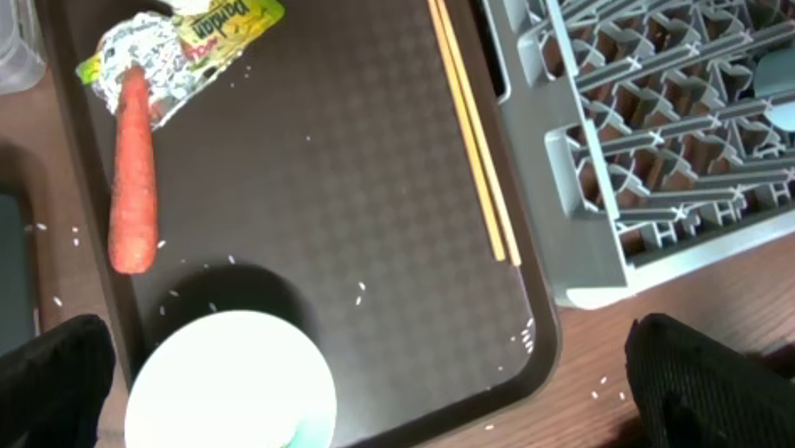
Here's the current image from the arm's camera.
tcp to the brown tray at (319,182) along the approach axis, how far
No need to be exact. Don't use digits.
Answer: Eleven inches
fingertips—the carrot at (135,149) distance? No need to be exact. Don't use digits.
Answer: Twelve inches
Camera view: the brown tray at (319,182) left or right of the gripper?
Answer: Left
